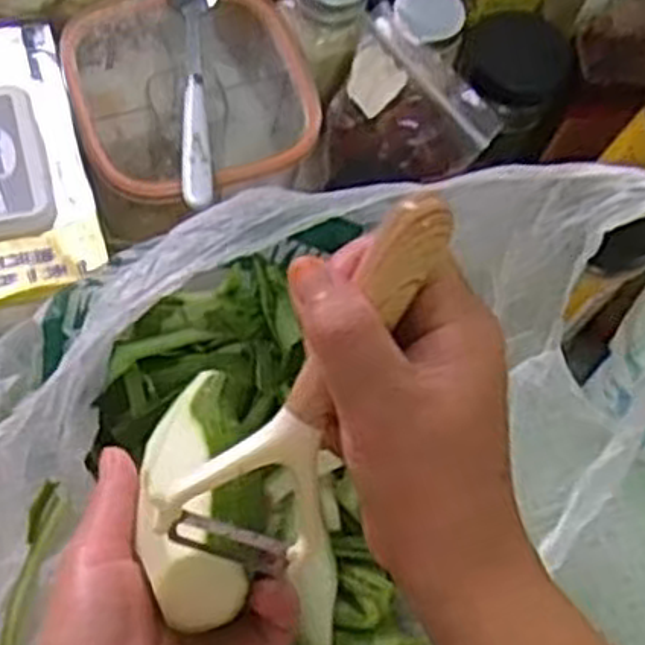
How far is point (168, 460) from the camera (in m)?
0.369
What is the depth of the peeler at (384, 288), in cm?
33.4
